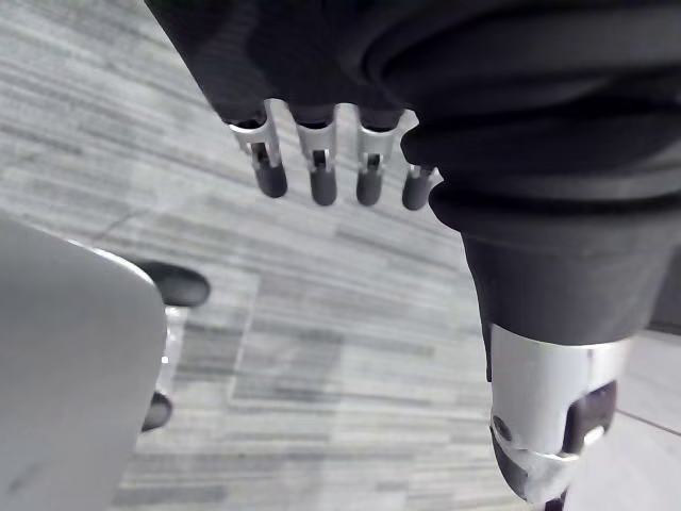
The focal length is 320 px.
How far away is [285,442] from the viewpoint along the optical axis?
677 millimetres

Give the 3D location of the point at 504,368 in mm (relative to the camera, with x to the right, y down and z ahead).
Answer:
(39, 25, 80)

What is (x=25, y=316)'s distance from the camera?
15.6 centimetres

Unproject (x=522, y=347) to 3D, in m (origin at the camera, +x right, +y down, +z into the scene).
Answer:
(0.039, 0.018, 0.072)

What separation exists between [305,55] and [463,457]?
3.483ft

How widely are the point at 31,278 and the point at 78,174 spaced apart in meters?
0.46

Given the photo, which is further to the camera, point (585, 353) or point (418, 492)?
point (418, 492)

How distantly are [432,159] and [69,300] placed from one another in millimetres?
198

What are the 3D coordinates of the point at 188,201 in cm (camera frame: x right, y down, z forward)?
(-28.4, -11.5, 57.2)

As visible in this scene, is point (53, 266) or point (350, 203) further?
point (350, 203)

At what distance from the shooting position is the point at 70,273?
17.2cm

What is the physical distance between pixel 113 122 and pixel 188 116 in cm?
11.4

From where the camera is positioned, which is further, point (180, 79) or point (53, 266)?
point (180, 79)

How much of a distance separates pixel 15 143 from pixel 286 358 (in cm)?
55.6

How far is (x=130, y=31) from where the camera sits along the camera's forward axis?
0.52 meters

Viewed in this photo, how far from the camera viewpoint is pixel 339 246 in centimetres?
70.5

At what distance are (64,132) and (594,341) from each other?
684mm

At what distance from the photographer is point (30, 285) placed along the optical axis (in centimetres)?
15.8

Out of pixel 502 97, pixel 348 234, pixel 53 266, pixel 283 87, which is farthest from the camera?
pixel 348 234

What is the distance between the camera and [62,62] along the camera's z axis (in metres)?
0.48

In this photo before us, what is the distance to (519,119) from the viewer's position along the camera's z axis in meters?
0.05

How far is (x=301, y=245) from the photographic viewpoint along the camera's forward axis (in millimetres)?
668

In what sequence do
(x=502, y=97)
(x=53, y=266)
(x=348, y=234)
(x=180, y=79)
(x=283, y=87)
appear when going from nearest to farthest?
1. (x=502, y=97)
2. (x=283, y=87)
3. (x=53, y=266)
4. (x=180, y=79)
5. (x=348, y=234)
